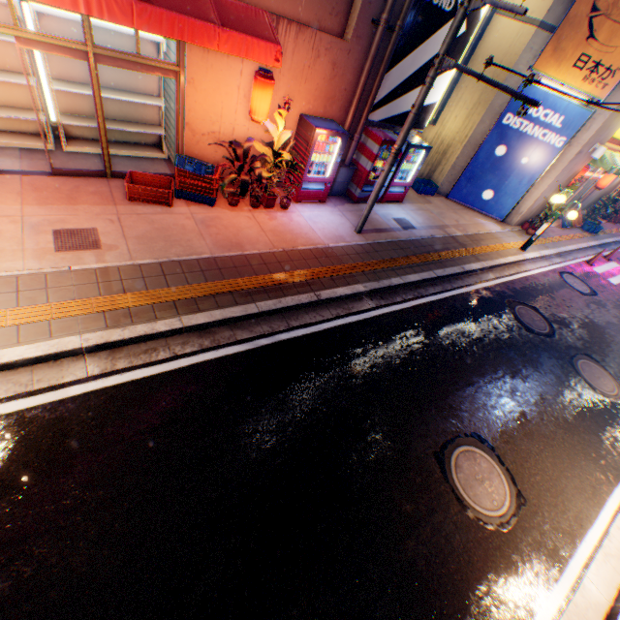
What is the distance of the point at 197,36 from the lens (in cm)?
530

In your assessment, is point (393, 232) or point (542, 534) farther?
point (393, 232)

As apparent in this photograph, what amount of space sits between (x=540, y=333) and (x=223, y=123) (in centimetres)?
1011

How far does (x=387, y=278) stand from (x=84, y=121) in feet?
27.1

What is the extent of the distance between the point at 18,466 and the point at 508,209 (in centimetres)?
1630

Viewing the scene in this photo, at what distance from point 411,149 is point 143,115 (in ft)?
25.8

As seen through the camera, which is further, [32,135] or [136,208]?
[32,135]

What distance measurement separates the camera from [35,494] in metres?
3.38

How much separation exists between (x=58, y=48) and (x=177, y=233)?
3.55 metres

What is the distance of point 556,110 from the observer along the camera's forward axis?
10758 millimetres

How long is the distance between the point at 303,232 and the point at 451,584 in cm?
732

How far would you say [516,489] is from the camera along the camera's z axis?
17.1 ft

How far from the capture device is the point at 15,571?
2973mm

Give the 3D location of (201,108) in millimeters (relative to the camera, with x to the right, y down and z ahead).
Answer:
(-2435, -4531, 6988)

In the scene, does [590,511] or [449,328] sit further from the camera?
[449,328]

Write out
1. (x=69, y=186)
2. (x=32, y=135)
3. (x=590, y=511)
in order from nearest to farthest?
(x=590, y=511) < (x=69, y=186) < (x=32, y=135)

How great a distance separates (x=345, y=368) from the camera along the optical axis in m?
5.84

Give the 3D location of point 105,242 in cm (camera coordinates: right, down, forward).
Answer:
(-388, -128, 587)

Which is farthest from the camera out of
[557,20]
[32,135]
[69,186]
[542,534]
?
[557,20]

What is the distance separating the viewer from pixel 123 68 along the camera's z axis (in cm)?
602

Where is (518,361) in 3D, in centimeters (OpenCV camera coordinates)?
(512, 127, 760)

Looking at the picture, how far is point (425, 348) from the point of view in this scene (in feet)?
22.7

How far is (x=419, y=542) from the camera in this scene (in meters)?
4.21
